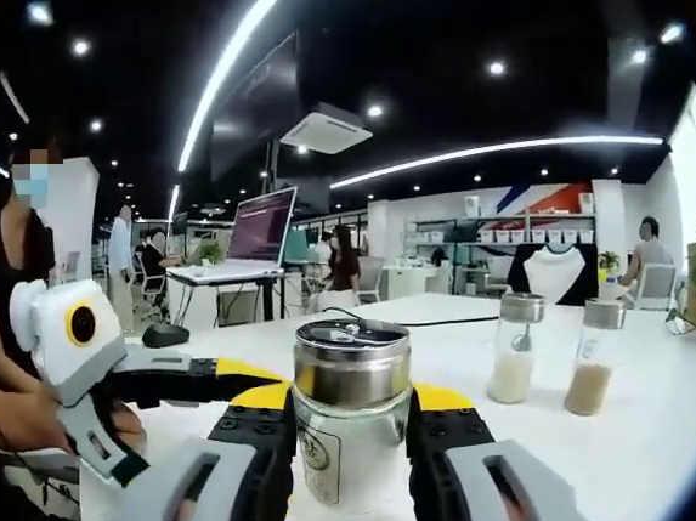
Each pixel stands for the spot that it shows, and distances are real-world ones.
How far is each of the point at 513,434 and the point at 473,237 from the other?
3705 millimetres

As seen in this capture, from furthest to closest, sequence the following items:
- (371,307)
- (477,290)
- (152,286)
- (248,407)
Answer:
1. (477,290)
2. (152,286)
3. (371,307)
4. (248,407)

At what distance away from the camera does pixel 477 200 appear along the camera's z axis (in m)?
4.737

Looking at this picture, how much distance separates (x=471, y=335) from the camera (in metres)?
0.476

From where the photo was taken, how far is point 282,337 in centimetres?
48.6

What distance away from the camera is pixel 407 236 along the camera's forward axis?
233.81 inches

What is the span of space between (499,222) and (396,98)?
3.289 meters

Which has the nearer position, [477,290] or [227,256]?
[227,256]

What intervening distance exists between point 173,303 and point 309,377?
2070mm

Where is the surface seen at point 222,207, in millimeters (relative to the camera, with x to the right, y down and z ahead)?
(-3122, -1357, 5787)

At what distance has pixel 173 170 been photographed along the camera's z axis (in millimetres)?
4231

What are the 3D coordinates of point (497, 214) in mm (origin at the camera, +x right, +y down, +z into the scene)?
(3077, -984, 4608)

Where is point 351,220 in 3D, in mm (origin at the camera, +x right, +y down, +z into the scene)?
(86, -975, 6192)

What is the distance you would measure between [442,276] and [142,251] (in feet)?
15.165

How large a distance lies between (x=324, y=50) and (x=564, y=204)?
4.765 metres

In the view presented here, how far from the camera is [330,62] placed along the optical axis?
82.73 inches

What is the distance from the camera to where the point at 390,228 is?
6141 mm

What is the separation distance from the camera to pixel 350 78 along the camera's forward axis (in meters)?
2.382

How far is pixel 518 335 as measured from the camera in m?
0.213

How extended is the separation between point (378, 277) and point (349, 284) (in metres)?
0.317

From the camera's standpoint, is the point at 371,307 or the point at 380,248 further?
the point at 380,248

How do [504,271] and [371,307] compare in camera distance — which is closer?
[371,307]

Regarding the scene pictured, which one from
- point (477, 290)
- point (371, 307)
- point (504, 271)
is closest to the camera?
point (371, 307)
